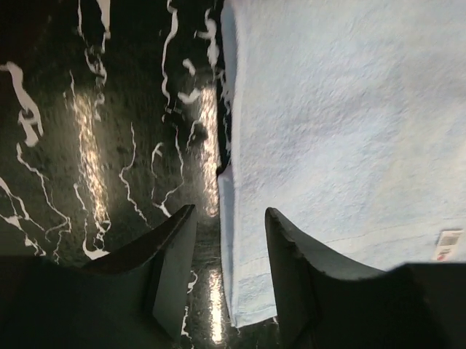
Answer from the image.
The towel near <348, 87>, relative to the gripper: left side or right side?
Right.

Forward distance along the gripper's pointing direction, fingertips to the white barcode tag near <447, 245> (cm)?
7.8 cm.

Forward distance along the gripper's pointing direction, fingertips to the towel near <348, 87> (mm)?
128 mm.

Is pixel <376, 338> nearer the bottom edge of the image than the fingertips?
Yes.

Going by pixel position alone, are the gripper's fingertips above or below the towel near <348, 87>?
Below.

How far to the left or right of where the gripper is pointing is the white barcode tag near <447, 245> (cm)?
26.1 cm right.

